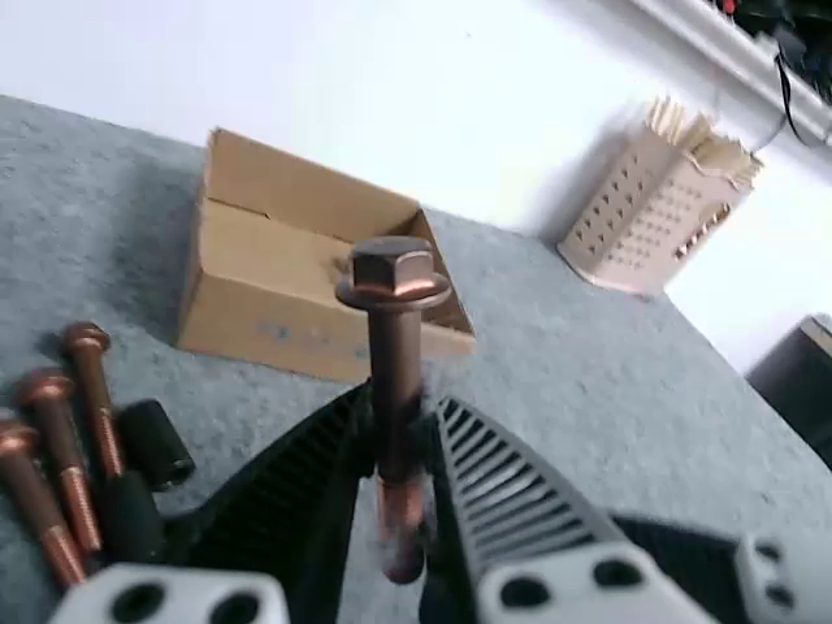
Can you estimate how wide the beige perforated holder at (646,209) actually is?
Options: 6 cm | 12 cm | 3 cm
12 cm

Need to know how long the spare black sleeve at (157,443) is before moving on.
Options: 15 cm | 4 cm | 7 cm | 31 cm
4 cm

